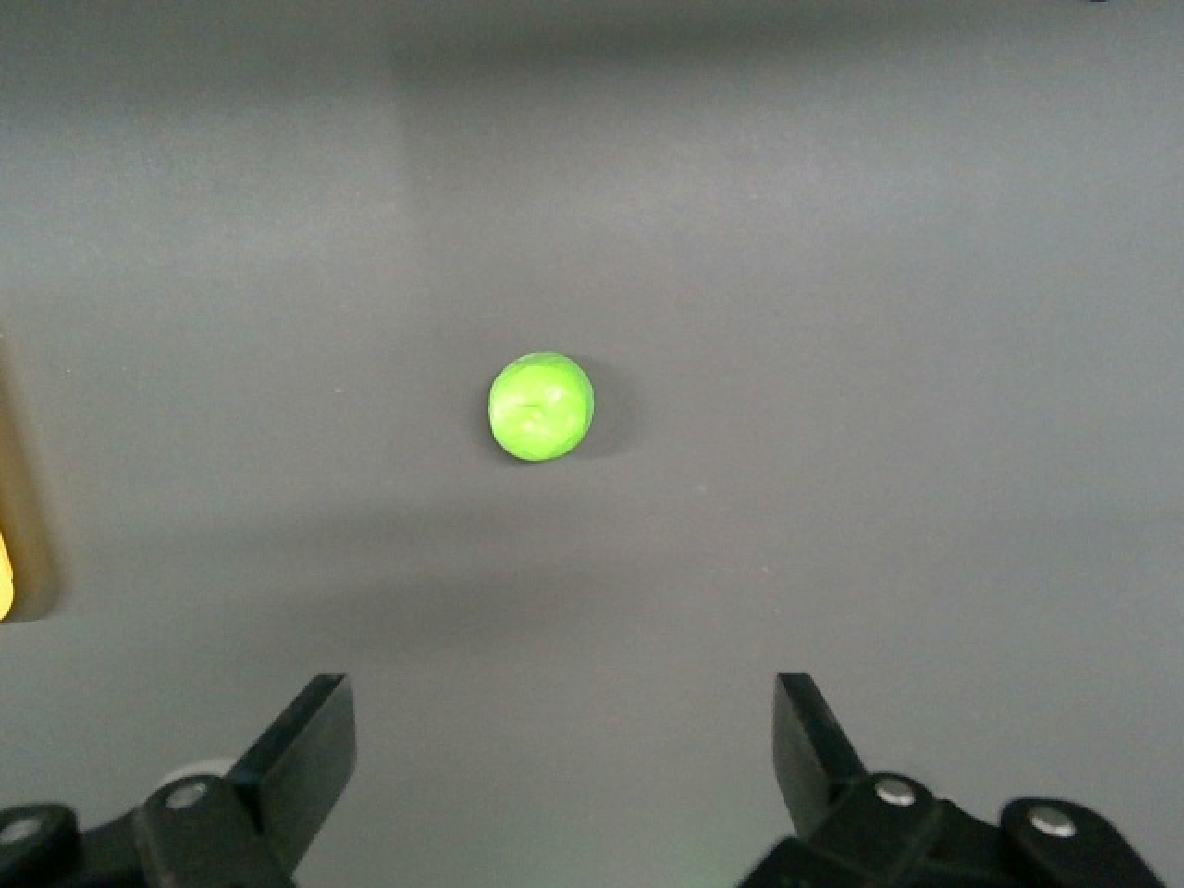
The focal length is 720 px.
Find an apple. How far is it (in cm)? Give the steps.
Location: (539, 407)
Edge pixels: (487, 407), (594, 407)
Span in pixels = 594 - 487 = 107 px
Physical span: about 7.5 cm
Depth = focal length * physical span / span in pixels = 720 * 7.5 / 107 = 50.5 cm
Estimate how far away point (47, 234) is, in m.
0.525
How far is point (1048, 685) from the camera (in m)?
0.609
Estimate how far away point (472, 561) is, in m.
0.582
